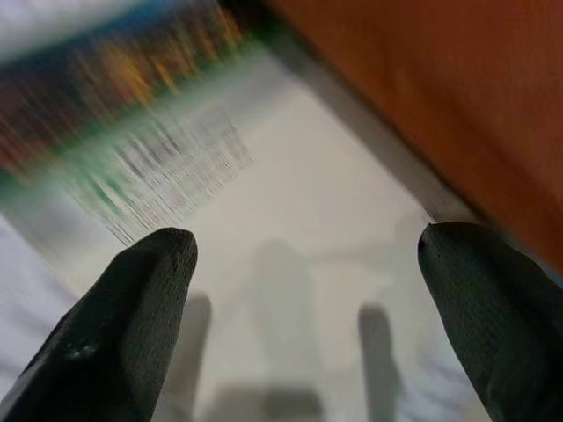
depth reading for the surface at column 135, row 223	5.7 inches
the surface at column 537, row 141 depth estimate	4.7 inches
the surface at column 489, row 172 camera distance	5.4 inches
